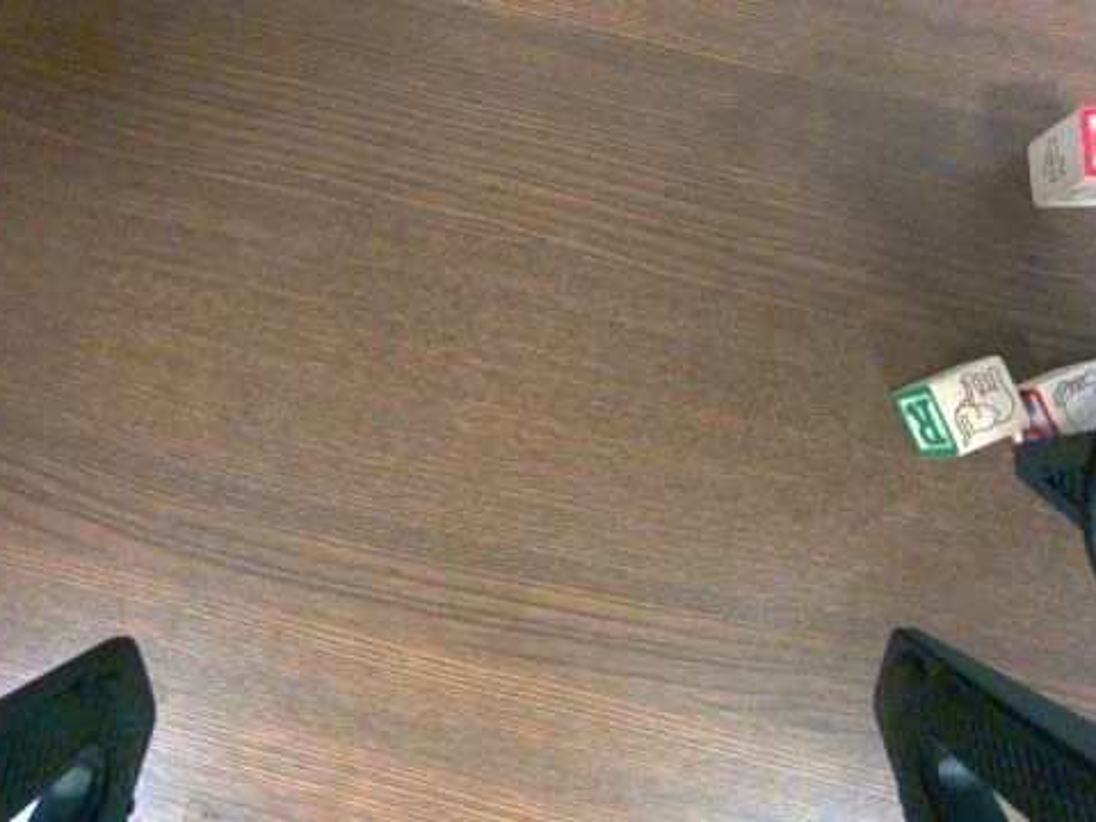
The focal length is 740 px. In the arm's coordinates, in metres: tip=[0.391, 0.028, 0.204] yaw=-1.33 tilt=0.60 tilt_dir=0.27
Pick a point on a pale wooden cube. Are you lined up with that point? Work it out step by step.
Pale wooden cube: pixel (1062, 396)
Spot straight below the gripper: (525, 570)
Error right in the image ≈ 0.210 m
Error up in the image ≈ 0.069 m
Image right, in the arm's axes = (cos(yaw), sin(yaw)) = (cos(-1.33), sin(-1.33)) = (0.238, -0.971)
Image up, in the arm's axes = (-sin(yaw), cos(yaw)) = (0.971, 0.238)
Move = error right · image right + error up · image up = 0.210 · (0.238, -0.971) + 0.069 · (0.971, 0.238) = (0.117, -0.187) m
Target = tip + move = (0.391, 0.028) + (0.117, -0.187) = (0.508, -0.159) m
Length of the move = √(0.117² + (-0.187)²) = 0.221 m
Lined up (within 0.02 m)? 0.221 ≥ 0.02, so no
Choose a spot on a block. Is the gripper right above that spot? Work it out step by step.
Block: pixel (1094, 156)
Spot straight below the gripper: (525, 570)
Error right in the image ≈ 0.227 m
Error up in the image ≈ 0.165 m
Image right, in the arm's axes = (cos(yaw), sin(yaw)) = (cos(-1.33), sin(-1.33)) = (0.238, -0.971)
Image up, in the arm's axes = (-sin(yaw), cos(yaw)) = (0.971, 0.238)
Move = error right · image right + error up · image up = 0.227 · (0.238, -0.971) + 0.165 · (0.971, 0.238) = (0.214, -0.181) m
Target = tip + move = (0.391, 0.028) + (0.214, -0.181) = (0.605, -0.153) m
Length of the move = √(0.214² + (-0.181)²) = 0.280 m
Lined up (within 0.02 m)? 0.280 ≥ 0.02, so no
